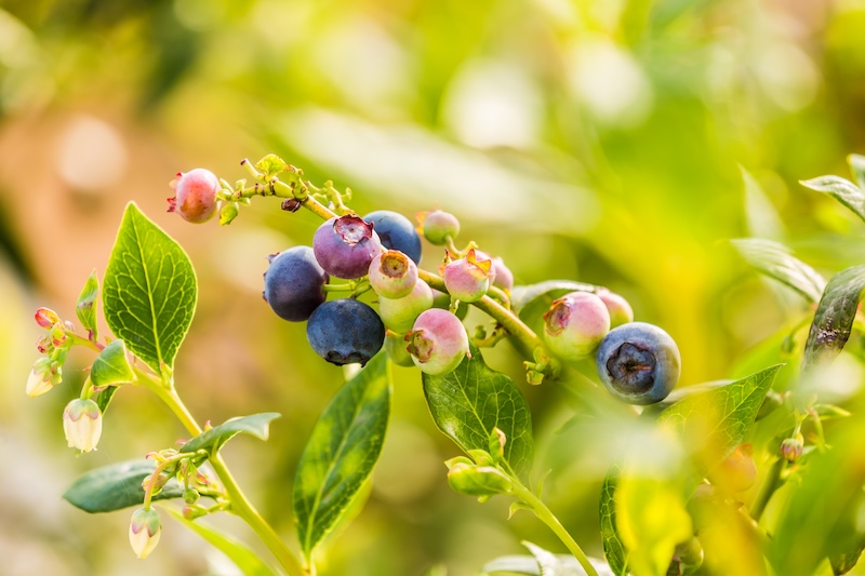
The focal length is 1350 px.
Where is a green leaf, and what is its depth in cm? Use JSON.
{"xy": [341, 451], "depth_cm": 26.2}
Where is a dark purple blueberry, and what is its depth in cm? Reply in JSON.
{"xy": [345, 332], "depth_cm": 22.7}
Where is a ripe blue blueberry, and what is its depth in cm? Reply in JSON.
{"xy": [639, 363], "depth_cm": 22.5}
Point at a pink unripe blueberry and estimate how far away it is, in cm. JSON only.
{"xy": [346, 246], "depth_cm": 22.2}
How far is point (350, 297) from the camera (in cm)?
23.3
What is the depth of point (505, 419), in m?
0.24
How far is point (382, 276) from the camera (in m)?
0.22
